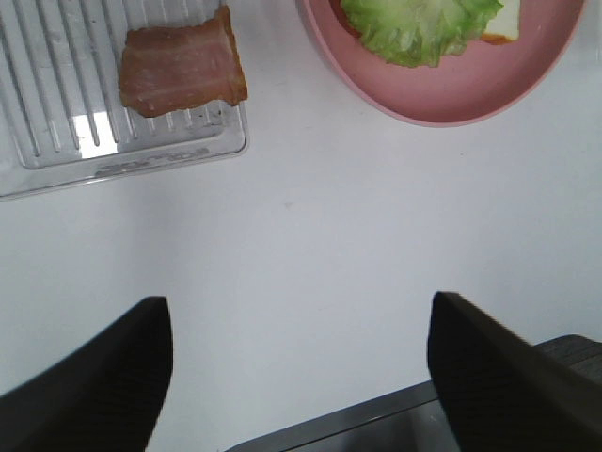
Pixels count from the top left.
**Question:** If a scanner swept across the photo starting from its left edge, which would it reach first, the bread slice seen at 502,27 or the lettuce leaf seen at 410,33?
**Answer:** the lettuce leaf

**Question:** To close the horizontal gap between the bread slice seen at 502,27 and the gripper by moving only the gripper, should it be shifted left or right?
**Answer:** right

